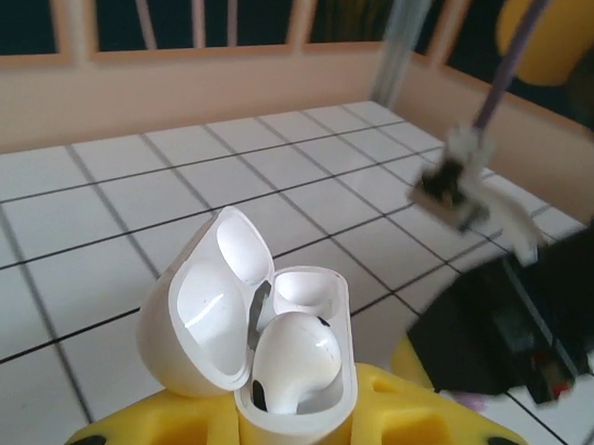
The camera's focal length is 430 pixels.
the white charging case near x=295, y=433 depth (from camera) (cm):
6.5
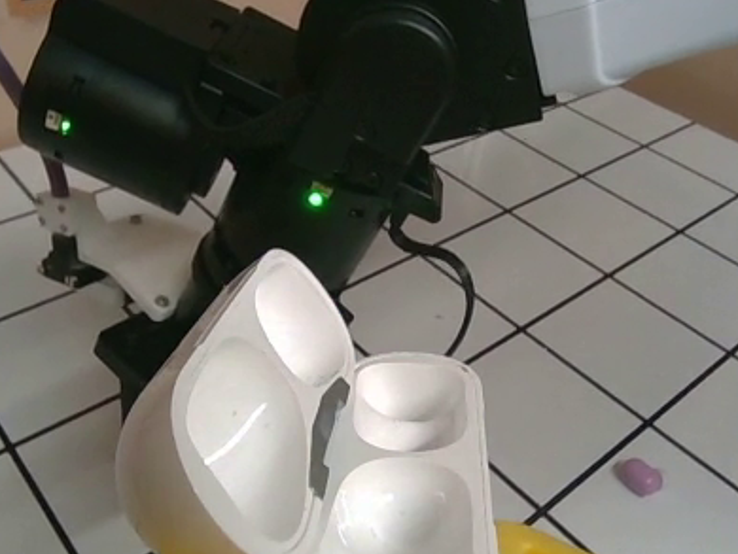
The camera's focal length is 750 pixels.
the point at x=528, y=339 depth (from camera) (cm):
49.0
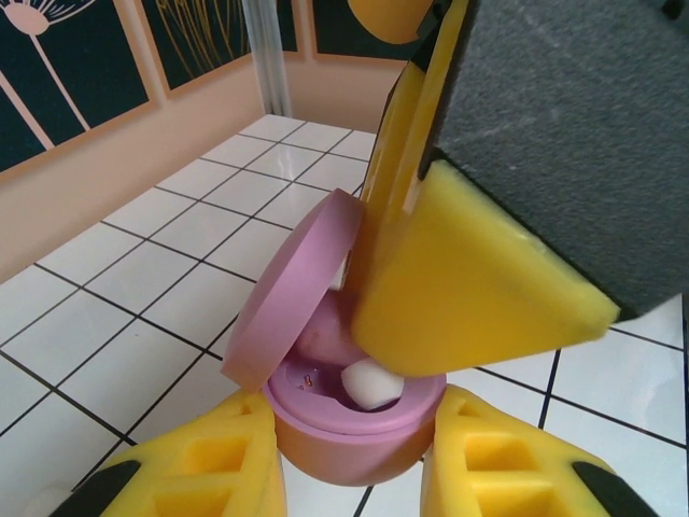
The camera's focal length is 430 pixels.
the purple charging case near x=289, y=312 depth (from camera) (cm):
7.0
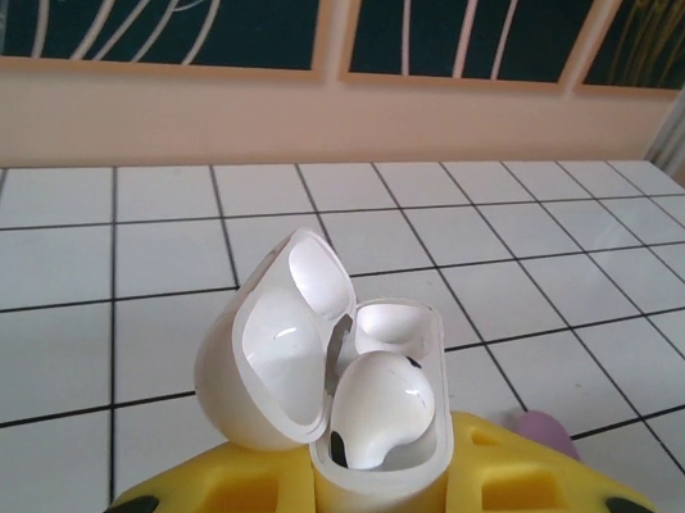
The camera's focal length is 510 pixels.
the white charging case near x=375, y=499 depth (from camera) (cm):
6.6
